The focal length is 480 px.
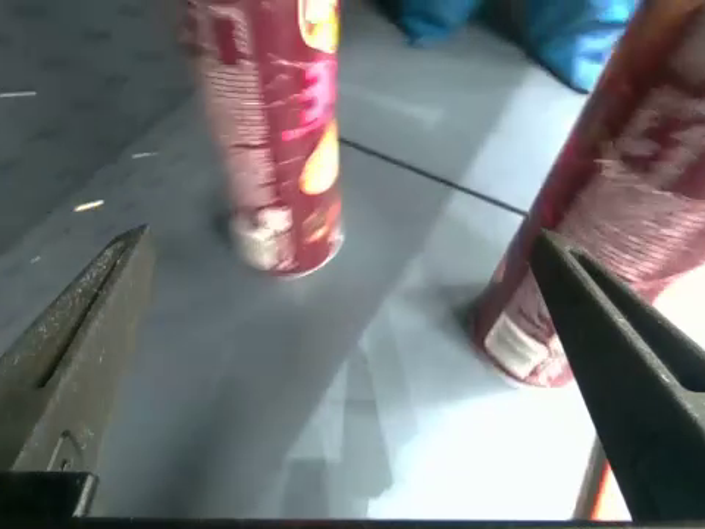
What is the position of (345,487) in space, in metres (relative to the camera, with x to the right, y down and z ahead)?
(-0.003, 0.101, 0.218)

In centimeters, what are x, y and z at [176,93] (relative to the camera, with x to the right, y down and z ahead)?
(-10.7, -10.4, 28.5)

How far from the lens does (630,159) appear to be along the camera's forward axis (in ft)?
0.465

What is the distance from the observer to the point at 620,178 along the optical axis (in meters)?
0.147

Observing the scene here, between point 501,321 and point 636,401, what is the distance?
0.472 ft

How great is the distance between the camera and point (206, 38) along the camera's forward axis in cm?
16.6

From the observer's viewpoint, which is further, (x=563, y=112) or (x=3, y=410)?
(x=563, y=112)

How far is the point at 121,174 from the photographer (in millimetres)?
269

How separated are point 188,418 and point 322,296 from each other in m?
0.097

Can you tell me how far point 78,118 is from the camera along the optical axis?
9.07 inches

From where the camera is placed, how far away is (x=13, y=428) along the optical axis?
0.065 meters

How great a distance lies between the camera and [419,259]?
0.296m

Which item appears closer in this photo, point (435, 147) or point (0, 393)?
point (0, 393)

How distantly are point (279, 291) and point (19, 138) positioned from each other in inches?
5.85

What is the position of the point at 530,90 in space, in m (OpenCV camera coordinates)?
(0.141, -0.139, 0.402)

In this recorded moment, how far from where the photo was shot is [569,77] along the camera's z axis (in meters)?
0.402

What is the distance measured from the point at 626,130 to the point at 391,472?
167mm

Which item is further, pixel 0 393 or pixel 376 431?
pixel 376 431

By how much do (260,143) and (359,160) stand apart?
15.5 cm

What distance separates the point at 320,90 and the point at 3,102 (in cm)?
13.8

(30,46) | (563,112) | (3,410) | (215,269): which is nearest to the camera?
(3,410)

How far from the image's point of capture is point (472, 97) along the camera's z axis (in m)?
0.395

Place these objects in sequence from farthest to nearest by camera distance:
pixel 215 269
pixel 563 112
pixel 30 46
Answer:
pixel 563 112 > pixel 215 269 > pixel 30 46
